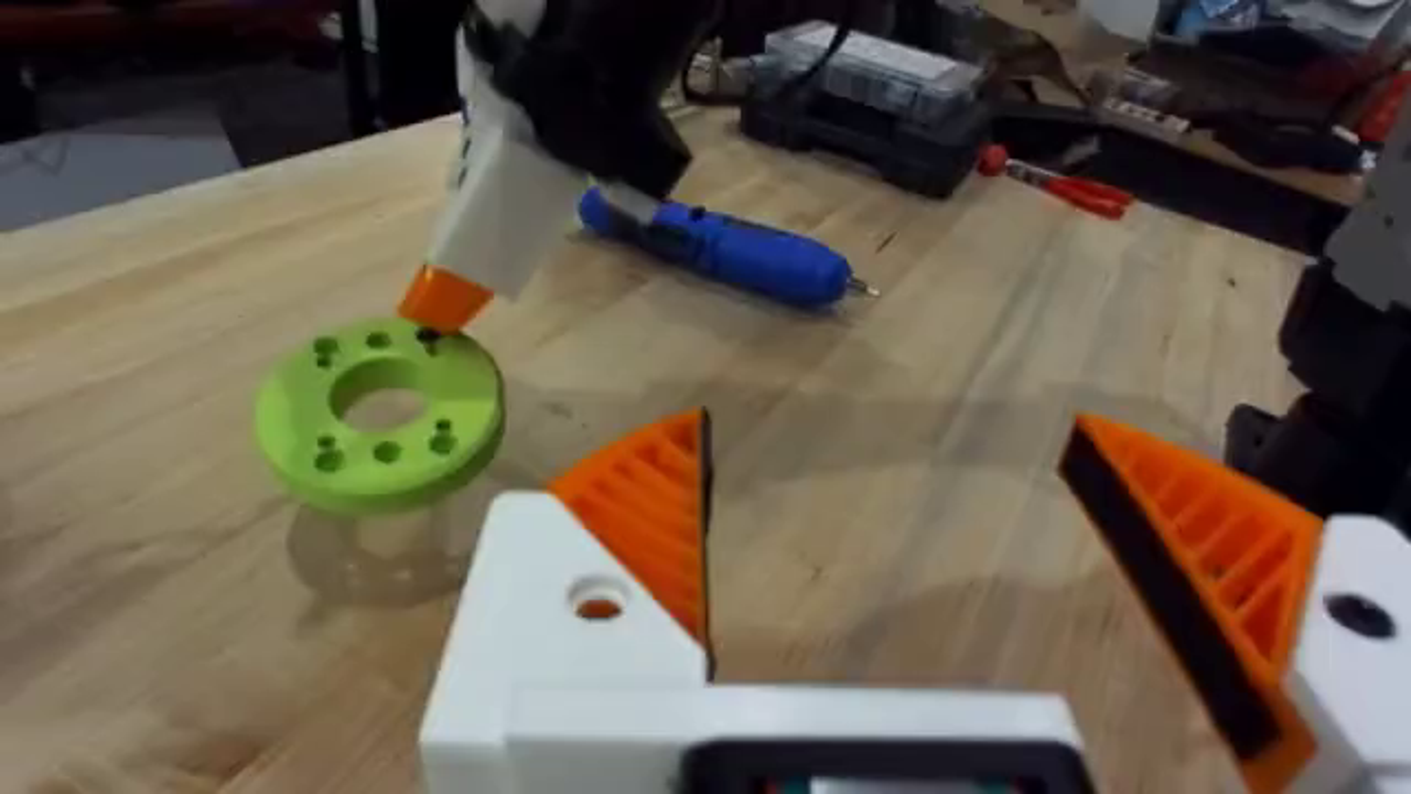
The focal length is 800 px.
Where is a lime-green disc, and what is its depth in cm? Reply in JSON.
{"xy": [360, 473], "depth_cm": 27.7}
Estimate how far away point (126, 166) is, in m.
1.279
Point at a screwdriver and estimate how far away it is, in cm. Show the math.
Position in the image: (777, 263)
Edge pixels: (717, 281), (738, 218)
Apparent size = √((738 − 717)² + (281 − 218)²) = 66 px
Actual size ≈ 4.6 cm
Distance from the camera = focal length × actual size ÷ apparent size = 800 × 4.6 ÷ 66 = 55.8 cm
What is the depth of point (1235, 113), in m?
1.248
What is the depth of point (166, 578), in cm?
32.2
